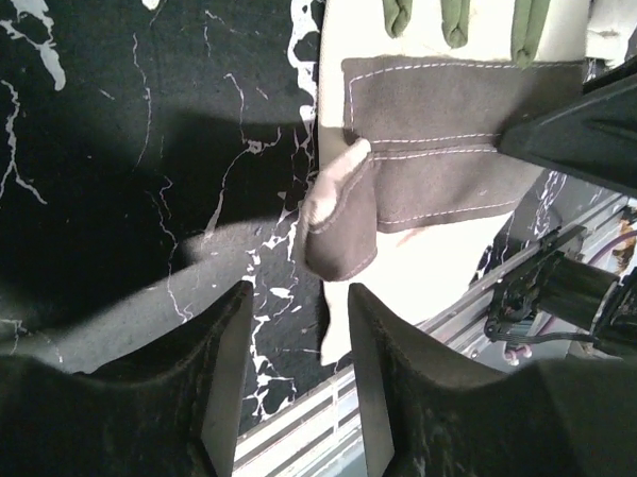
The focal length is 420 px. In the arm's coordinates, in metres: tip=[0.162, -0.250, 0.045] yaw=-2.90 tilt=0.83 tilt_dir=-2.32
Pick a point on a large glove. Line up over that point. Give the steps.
Large glove: pixel (434, 64)
Spot straight below the gripper: (244, 256)
Error right in the picture ≈ 0.091 m
Error up in the picture ≈ 0.072 m
Picture right, in the arm's axes = (cos(yaw), sin(yaw)) = (cos(-2.90), sin(-2.90)) = (-0.971, -0.239)
Picture up, in the arm's axes = (-sin(yaw), cos(yaw)) = (0.239, -0.971)
Move = error right * picture right + error up * picture up = 0.091 * (-0.971, -0.239) + 0.072 * (0.239, -0.971) = (-0.071, -0.092) m
New position = tip + move = (0.162, -0.250) + (-0.071, -0.092) = (0.091, -0.342) m
Length of the move = sqrt((-0.071)^2 + (-0.092)^2) = 0.116 m
Lined up to begin with (within 0.02 m)? 0.116 >= 0.02, so no
